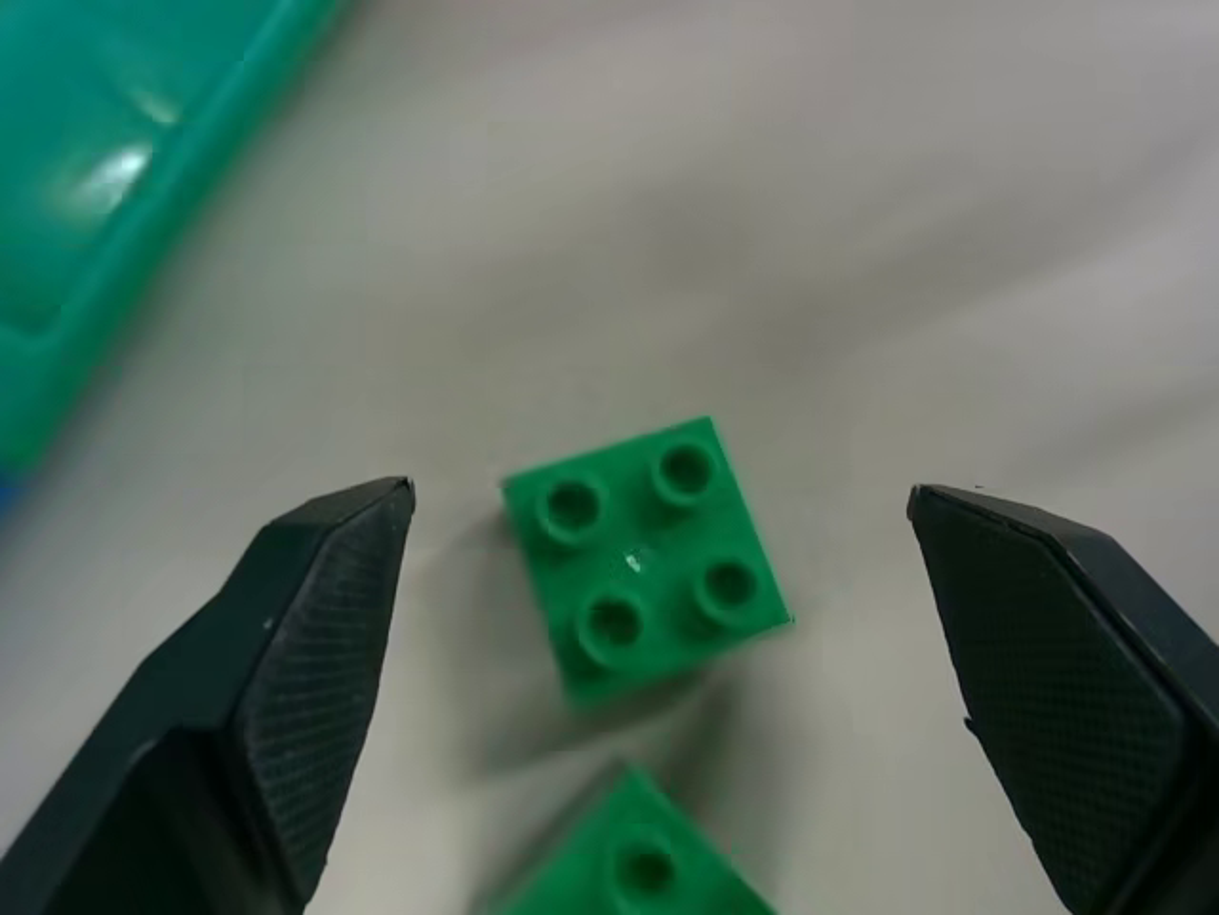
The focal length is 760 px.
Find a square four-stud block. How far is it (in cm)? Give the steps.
Pixel: (646, 561)
Edge pixels: (596, 450), (684, 669)
Span in the image = sqrt((684 - 596)^2 + (669 - 450)^2) = 236 px
Physical span ≈ 3.3 cm
Distance from the camera = focal length * physical span / span in the image = 760 * 3.3 / 236 = 10.6 cm
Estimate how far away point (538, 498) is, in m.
0.10
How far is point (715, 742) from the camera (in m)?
0.10
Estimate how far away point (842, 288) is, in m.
0.13
